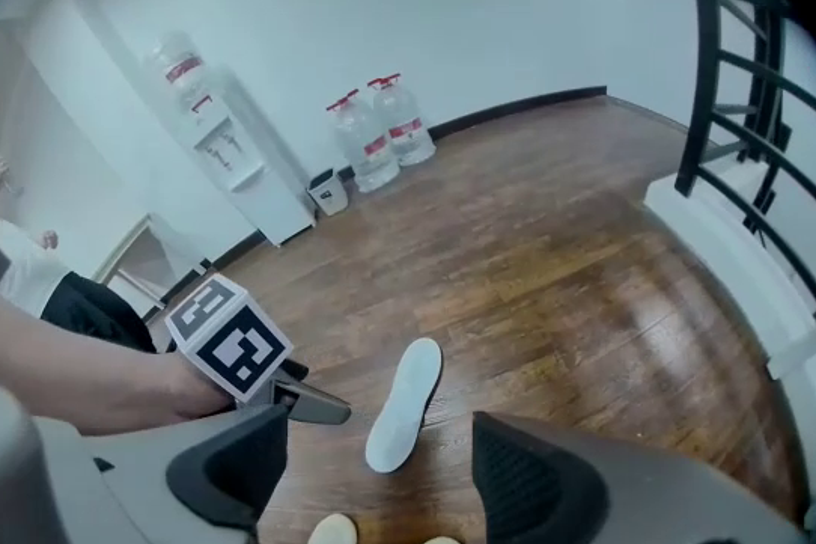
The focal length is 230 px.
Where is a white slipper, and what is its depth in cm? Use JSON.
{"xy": [396, 427], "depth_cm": 56.3}
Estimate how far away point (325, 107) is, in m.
1.17
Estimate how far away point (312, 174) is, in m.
1.45
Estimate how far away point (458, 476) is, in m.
0.45
